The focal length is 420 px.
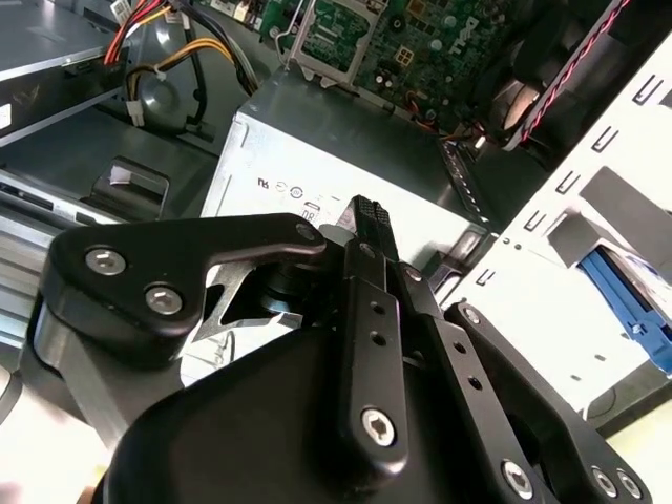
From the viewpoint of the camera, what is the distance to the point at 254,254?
9.7 centimetres

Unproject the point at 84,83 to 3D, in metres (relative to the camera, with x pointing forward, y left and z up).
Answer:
(0.269, 0.164, 0.109)

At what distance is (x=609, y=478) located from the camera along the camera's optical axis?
77mm

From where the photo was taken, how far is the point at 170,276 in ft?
0.26

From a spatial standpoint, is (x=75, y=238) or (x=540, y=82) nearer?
(x=75, y=238)

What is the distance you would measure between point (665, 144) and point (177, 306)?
411mm

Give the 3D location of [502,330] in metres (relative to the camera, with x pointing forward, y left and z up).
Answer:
(0.465, -0.188, -0.090)

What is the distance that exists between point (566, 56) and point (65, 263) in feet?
0.71

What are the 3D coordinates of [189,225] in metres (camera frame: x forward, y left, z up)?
(0.095, 0.033, 0.006)

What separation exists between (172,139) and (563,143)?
29.3 centimetres

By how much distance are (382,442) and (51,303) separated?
0.06 meters

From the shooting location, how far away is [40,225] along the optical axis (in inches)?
8.54

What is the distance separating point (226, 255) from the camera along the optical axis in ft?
0.30

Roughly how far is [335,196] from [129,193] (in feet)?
0.36

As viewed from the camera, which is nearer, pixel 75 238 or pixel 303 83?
pixel 75 238

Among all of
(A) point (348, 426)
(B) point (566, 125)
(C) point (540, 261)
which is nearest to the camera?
(A) point (348, 426)

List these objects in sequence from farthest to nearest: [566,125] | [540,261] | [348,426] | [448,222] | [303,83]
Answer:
1. [540,261]
2. [303,83]
3. [448,222]
4. [566,125]
5. [348,426]

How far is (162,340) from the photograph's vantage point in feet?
0.22

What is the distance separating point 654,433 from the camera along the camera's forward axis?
5.461 feet

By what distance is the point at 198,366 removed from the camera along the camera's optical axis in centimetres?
52.2

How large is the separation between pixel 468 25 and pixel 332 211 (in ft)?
0.59

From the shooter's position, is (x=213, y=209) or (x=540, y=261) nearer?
(x=213, y=209)

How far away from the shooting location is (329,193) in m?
0.21
